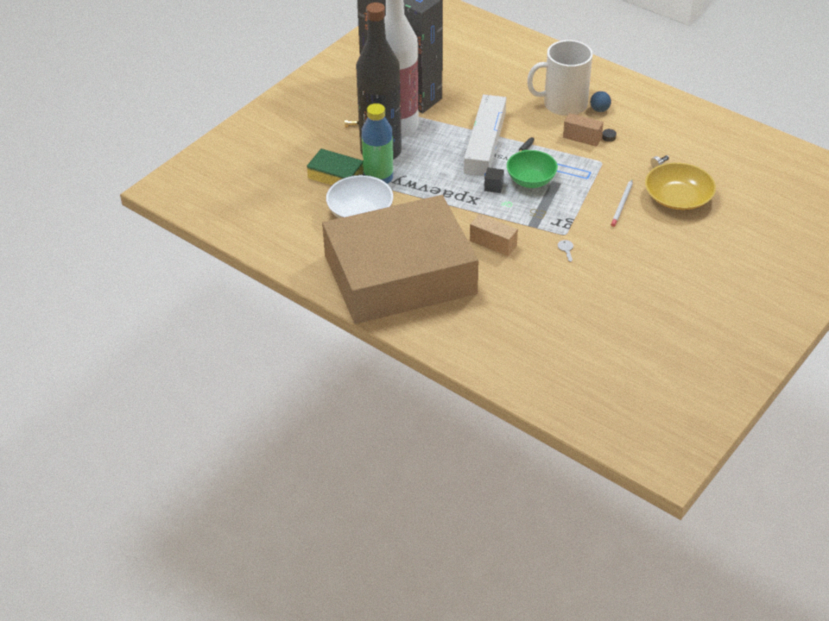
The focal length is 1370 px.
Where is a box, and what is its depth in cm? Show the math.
Location: (493, 235)
Endpoints: (469, 225), (517, 244)
Apparent span = √((517 - 469)² + (244 - 225)²) = 52 px
Real span ≈ 8.5 cm
Depth = focal length · real span / apparent span = 1370 · 8.5 / 52 = 223.9 cm
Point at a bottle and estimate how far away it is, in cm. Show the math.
Location: (379, 77)
Endpoints: (357, 82), (399, 80)
Apparent span = √((399 - 357)² + (82 - 80)²) = 42 px
Real span ≈ 7.3 cm
Depth = focal length · real span / apparent span = 1370 · 7.3 / 42 = 238.1 cm
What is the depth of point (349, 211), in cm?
238.0
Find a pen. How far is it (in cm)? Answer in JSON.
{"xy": [622, 203], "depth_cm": 238.0}
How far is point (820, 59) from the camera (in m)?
4.253
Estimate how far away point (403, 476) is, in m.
3.122
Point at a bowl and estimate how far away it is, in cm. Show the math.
Location: (358, 196)
Endpoints: (326, 201), (389, 187)
Apparent span = √((389 - 326)² + (201 - 187)²) = 65 px
Real span ≈ 11.1 cm
Depth = focal length · real span / apparent span = 1370 · 11.1 / 65 = 234.0 cm
